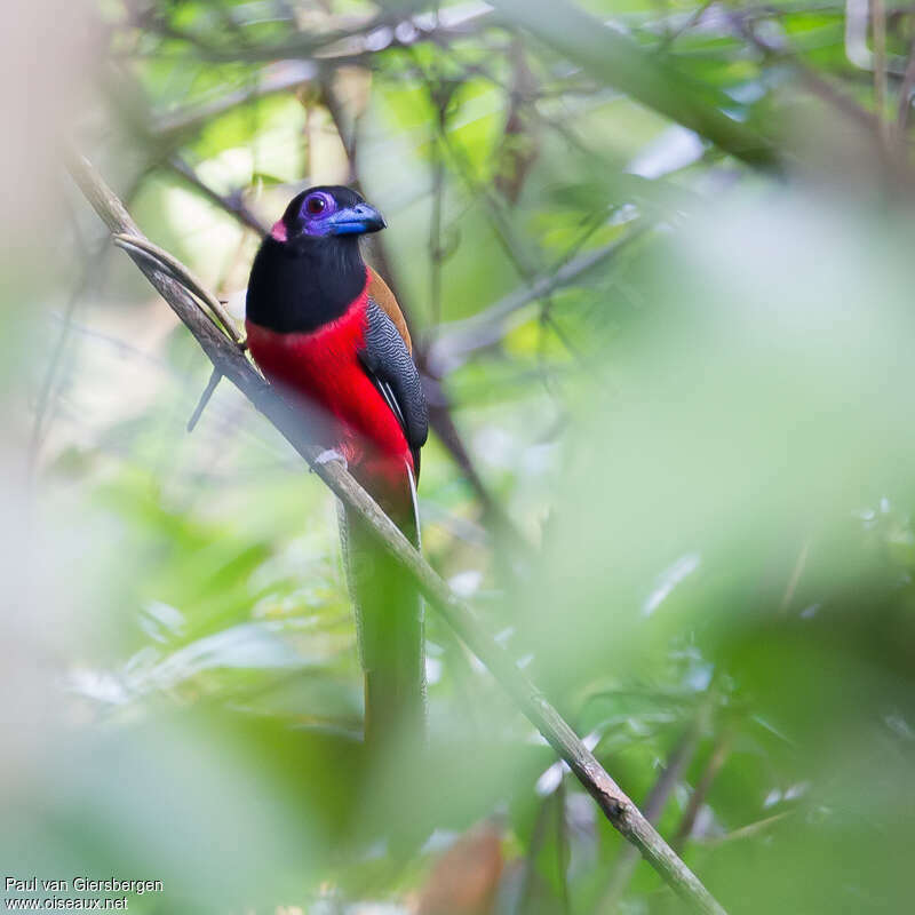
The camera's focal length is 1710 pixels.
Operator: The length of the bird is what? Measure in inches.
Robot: 11.8
